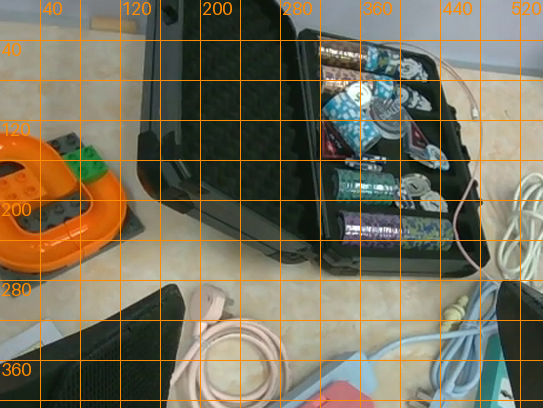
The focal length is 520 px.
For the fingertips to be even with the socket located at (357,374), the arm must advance 14 cm.
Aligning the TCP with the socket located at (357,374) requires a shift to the right.
